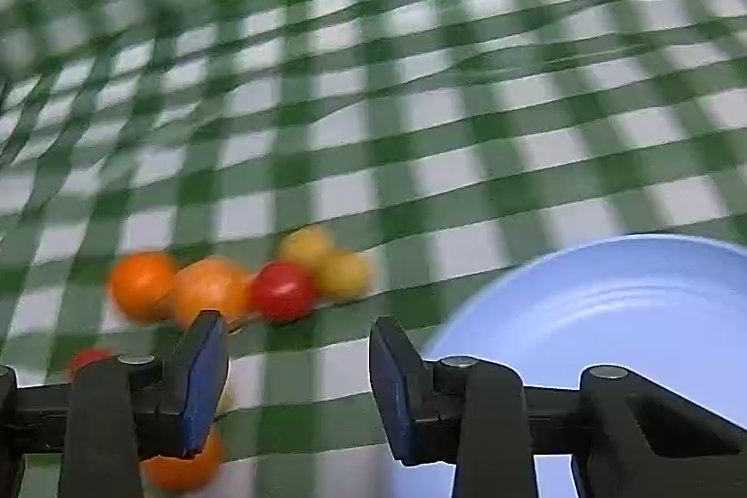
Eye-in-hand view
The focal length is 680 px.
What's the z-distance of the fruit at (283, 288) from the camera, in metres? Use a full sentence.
The fruit at (283, 288) lies at roughly 0.341 metres from the camera.
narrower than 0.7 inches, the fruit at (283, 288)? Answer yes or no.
No
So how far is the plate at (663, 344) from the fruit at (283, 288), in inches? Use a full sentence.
The distance from the plate at (663, 344) to the fruit at (283, 288) is 7.5 inches.
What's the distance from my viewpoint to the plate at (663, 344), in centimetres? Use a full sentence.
The estimated depth of the plate at (663, 344) from the camera is 27.0 centimetres.
